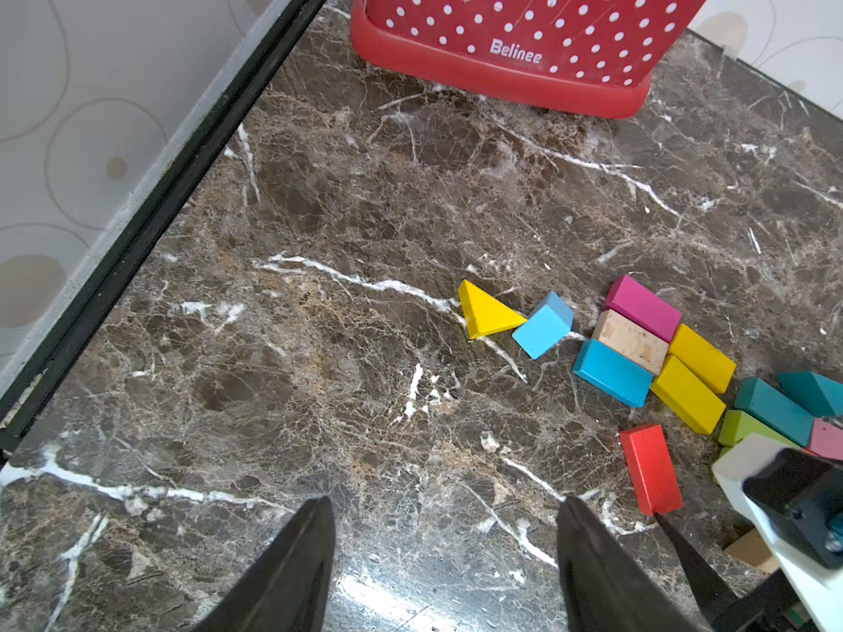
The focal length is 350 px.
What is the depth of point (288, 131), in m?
0.307
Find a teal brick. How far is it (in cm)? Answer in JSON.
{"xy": [602, 366], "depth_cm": 29.3}
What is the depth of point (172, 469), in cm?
24.8
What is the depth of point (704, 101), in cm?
38.0
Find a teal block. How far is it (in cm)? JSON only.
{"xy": [761, 401], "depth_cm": 30.8}
